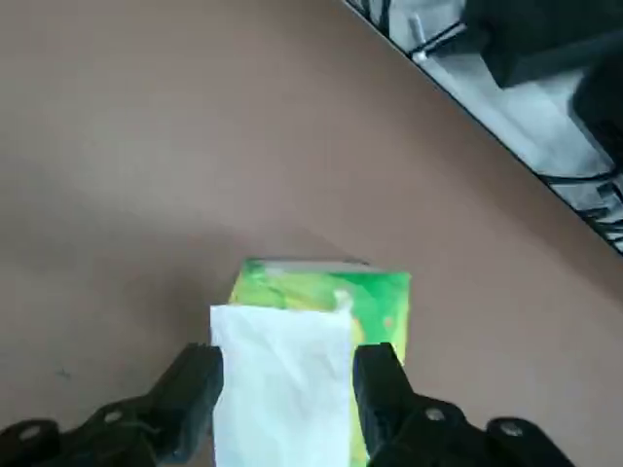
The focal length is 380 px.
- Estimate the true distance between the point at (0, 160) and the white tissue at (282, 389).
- Looks like 8.4in.
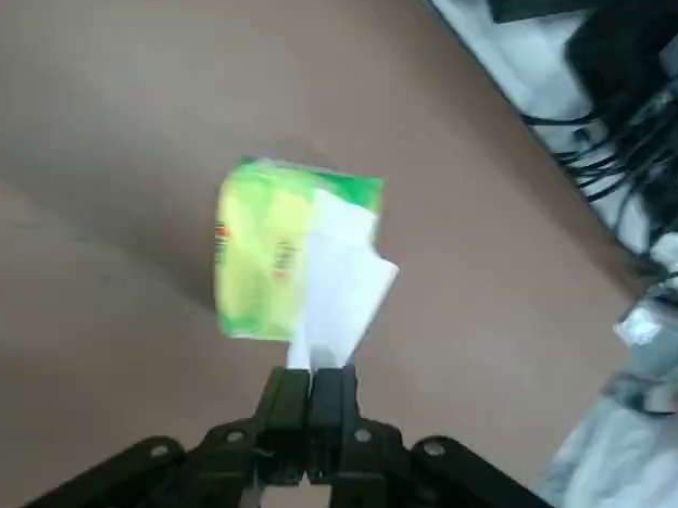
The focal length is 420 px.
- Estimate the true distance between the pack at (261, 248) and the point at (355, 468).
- Looks like 8.6in.
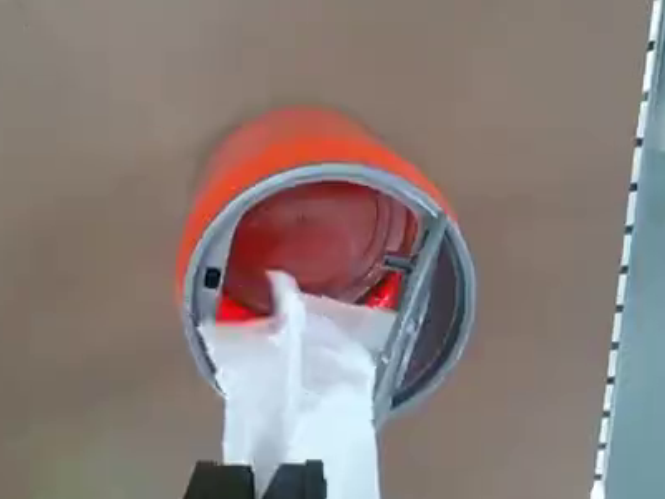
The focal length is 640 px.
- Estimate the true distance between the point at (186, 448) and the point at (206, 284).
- Looks like 12.4in.
